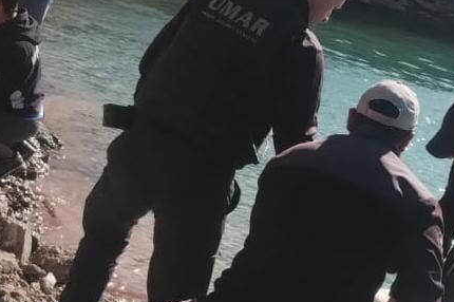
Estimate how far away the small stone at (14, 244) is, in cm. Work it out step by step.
Endpoints: (21, 221), (21, 264)
Actual size ≈ 16.6 cm
Size in the image = 264 - 221 = 43 px
Focal length ≈ 1160 px
Depth = focal length × actual size / size in the image = 1160 × 16.6 / 43 = 447.8 cm
